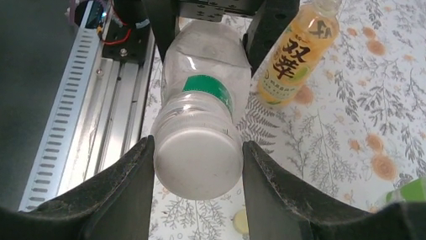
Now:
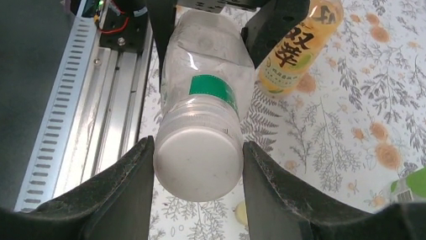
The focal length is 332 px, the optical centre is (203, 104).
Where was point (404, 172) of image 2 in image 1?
[399, 183]
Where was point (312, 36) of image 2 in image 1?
[308, 50]
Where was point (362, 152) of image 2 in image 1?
[358, 162]
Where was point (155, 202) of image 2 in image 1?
[155, 210]
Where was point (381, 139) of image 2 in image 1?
[377, 150]
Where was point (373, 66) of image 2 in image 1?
[369, 78]
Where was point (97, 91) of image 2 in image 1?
[99, 101]
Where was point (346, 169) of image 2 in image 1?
[342, 180]
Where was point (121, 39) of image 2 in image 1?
[123, 50]
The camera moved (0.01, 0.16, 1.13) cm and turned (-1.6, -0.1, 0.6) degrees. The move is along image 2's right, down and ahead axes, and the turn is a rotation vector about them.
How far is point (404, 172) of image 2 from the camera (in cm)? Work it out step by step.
Same point in image 1: (399, 183)
Lens distortion: small
Without the rotation = (399, 183) rotated by (1.6, 0.1, -0.6) degrees = (399, 171)
Disparity in x = 399 − 404 = -5 px, too small to triangulate
Estimated depth ≈ 49.6 cm
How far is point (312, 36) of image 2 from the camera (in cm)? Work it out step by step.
Same point in image 1: (308, 50)
Lens distortion: small
Without the rotation = (308, 50) rotated by (1.6, 0.1, -0.6) degrees = (309, 39)
Disparity in x = 309 − 312 = -3 px, too small to triangulate
Estimated depth ≈ 39.9 cm
